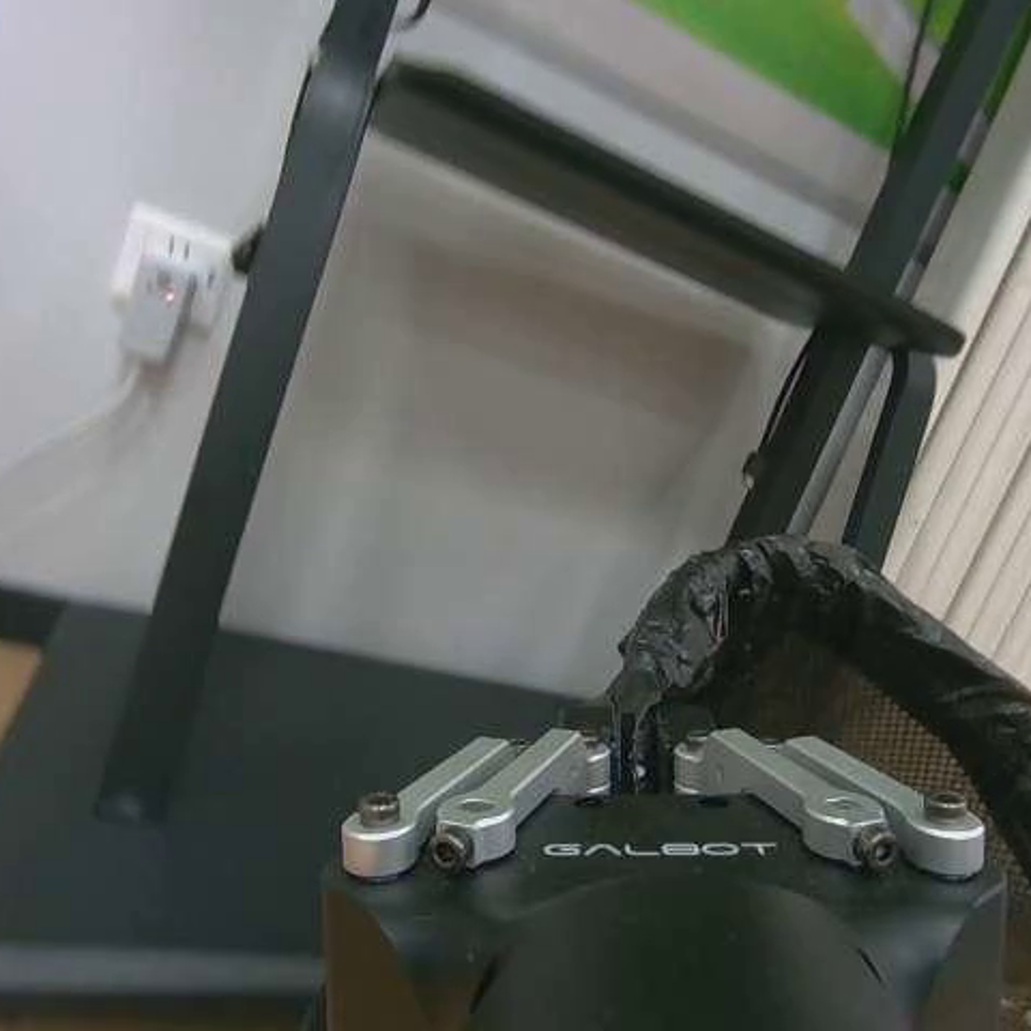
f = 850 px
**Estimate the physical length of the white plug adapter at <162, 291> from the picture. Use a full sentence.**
Along its longest axis, the white plug adapter at <162, 291> measures 3.6 inches.

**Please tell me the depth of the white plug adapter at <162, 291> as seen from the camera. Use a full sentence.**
The depth of the white plug adapter at <162, 291> is 28.7 inches.

